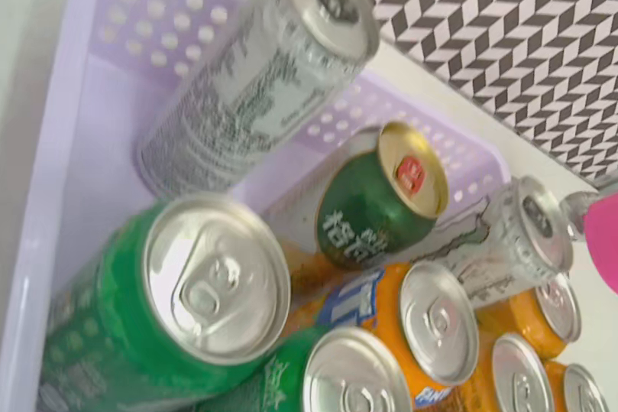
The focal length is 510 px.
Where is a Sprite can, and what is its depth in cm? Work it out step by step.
Position in the image: (166, 319)
Edges: (121, 228), (188, 403)
Span in pixels = √((188 - 121)² + (403 - 228)²) = 187 px
Physical span ≈ 5.6 cm
Depth = focal length · physical span / span in pixels = 510 · 5.6 / 187 = 15.3 cm
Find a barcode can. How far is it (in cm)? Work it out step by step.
Position in the image: (303, 39)
Edges: (213, 49), (300, 124)
Span in pixels = √((300 - 213)² + (124 - 49)²) = 115 px
Physical span ≈ 5.0 cm
Depth = focal length · physical span / span in pixels = 510 · 5.0 / 115 = 22.2 cm
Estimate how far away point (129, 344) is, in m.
0.15
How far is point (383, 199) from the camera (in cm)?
25.5
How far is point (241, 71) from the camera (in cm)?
22.6
